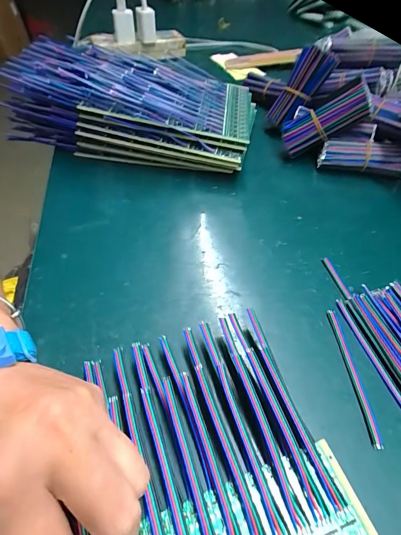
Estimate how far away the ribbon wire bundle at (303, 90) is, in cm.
44.6
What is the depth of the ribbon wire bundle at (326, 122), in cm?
39.9
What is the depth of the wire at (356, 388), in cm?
22.5
